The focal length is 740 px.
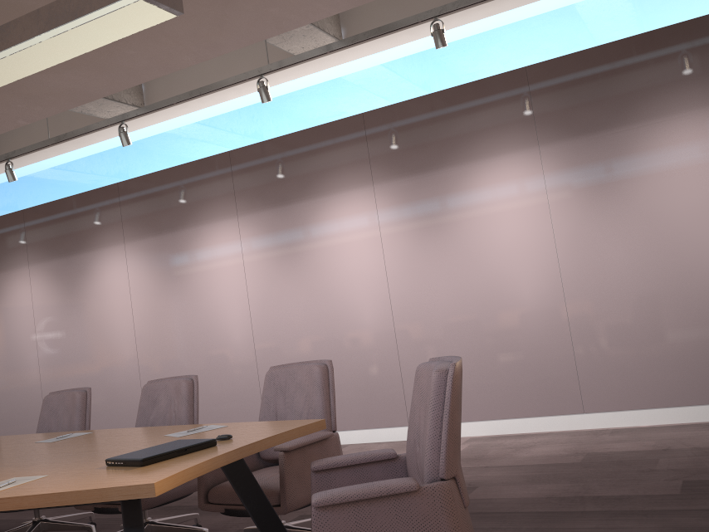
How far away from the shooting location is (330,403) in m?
3.74

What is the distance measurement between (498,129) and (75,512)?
4.56m

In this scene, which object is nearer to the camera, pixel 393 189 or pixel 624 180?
pixel 624 180

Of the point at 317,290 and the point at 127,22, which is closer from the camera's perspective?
the point at 127,22

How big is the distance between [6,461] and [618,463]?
3.52m

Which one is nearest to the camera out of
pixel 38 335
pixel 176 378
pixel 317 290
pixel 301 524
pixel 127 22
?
pixel 127 22

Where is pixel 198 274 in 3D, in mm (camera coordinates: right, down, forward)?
(-1631, 86, 7740)

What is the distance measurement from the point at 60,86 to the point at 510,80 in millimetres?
3573

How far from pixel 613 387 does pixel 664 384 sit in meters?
0.38

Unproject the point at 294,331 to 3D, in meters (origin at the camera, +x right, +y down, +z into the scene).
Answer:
(-0.59, 0.64, 7.20)

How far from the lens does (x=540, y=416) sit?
6105mm

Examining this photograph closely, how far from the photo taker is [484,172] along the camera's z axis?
20.7ft

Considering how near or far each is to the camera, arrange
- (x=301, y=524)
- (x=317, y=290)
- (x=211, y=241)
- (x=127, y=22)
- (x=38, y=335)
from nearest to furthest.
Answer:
(x=127, y=22) < (x=301, y=524) < (x=317, y=290) < (x=211, y=241) < (x=38, y=335)

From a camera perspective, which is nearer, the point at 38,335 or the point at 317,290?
the point at 317,290

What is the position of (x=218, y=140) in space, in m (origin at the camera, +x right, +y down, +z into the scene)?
(-1.48, -1.37, 8.03)

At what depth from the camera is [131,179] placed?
26.8 ft

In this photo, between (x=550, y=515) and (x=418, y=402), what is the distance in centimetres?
153

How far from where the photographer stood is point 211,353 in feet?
25.1

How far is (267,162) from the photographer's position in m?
7.35

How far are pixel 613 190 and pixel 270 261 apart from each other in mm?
3316

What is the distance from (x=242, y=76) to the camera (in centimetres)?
592

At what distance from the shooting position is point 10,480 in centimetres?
259

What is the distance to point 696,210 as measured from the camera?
5557mm
